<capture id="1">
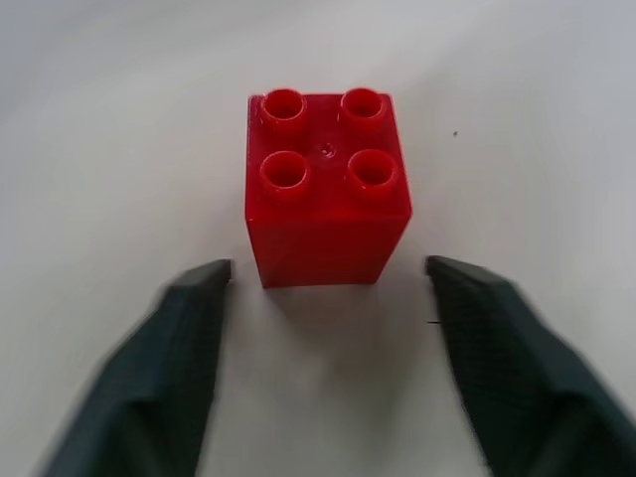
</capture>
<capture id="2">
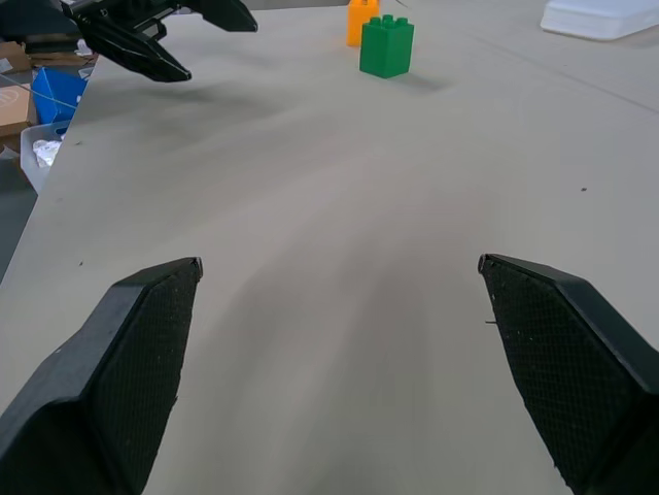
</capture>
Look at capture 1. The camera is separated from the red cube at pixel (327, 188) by 8 cm.
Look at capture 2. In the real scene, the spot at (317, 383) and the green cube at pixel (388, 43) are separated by 29 cm, point to point.
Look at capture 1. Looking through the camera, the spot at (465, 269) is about 9 cm away.
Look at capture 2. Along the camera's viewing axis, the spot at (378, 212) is 19 cm out.
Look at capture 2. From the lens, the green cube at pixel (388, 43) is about 32 cm away.
